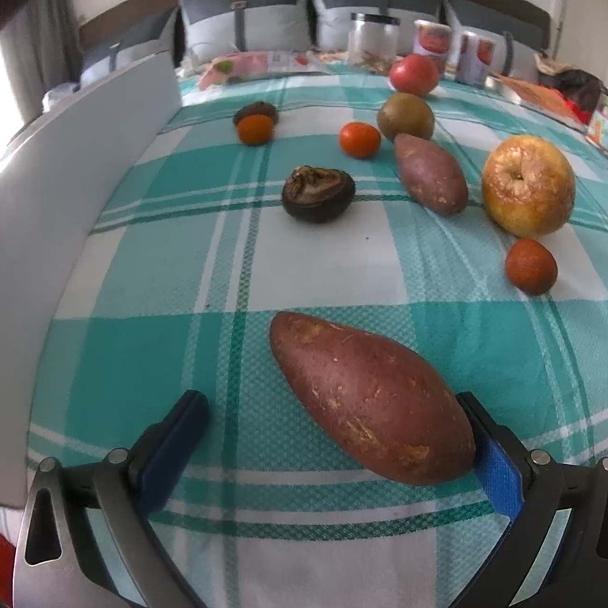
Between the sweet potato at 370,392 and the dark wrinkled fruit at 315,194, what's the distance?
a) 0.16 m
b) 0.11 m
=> b)
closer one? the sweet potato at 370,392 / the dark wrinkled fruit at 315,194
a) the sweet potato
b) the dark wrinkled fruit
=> a)
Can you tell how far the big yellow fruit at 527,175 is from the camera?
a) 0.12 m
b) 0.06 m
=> a)
